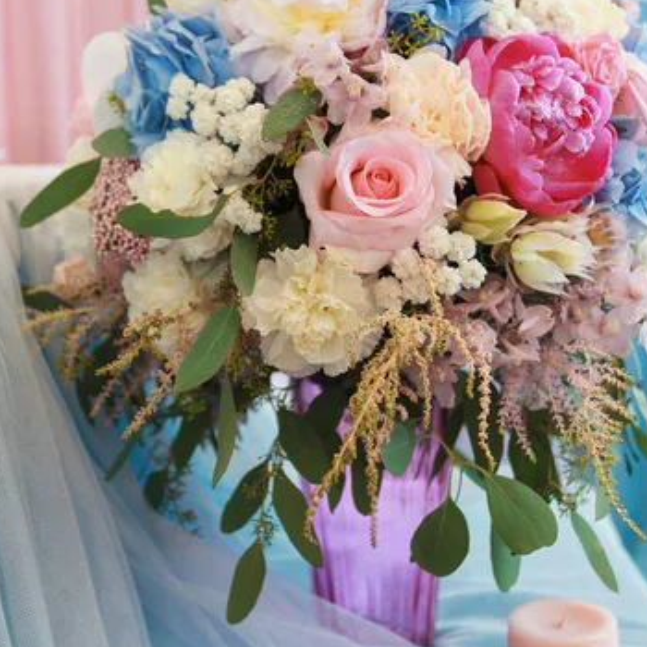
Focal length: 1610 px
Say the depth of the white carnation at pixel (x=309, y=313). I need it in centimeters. 83 cm
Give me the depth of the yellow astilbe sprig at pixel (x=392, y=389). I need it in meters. 0.80 m
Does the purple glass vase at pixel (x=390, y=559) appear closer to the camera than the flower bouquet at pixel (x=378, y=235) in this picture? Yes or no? No
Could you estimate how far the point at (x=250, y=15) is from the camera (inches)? 35 in
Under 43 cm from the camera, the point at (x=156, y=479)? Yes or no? No
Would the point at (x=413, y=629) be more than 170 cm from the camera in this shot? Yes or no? No
